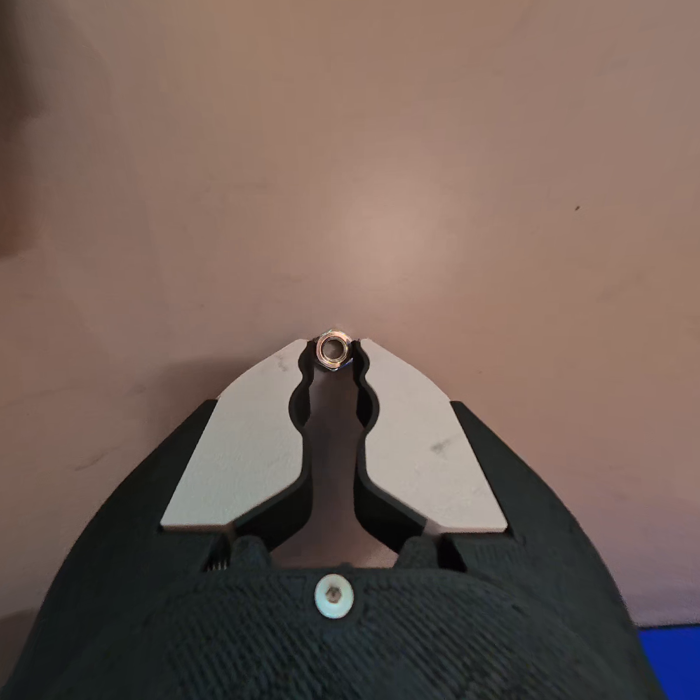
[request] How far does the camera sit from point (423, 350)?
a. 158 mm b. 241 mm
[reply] a.
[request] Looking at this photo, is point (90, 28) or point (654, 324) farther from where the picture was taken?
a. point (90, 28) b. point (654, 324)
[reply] b.
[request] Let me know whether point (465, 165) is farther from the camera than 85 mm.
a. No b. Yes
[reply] b.
